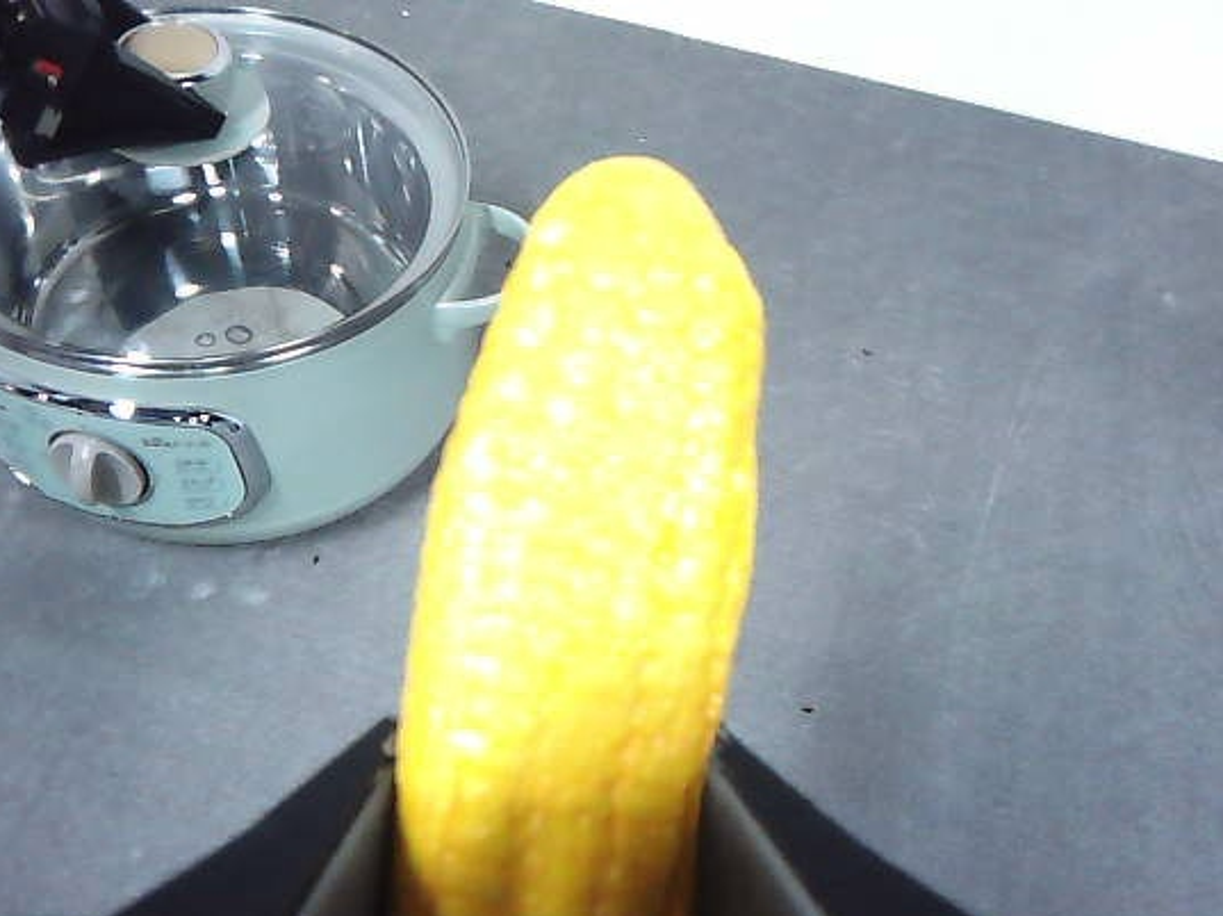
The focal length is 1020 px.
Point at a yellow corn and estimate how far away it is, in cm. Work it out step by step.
Position in the image: (591, 525)
Edges: (416, 612), (729, 659)
Span in pixels = √((729 - 416)² + (659 - 612)²) = 317 px
Real span ≈ 3.2 cm
Distance from the camera = focal length × real span / span in pixels = 1020 × 3.2 / 317 = 10.3 cm
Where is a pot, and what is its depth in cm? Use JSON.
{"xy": [181, 377], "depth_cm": 39.2}
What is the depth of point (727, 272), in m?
0.110
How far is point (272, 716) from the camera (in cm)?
46.0
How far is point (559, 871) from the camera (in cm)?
10.1
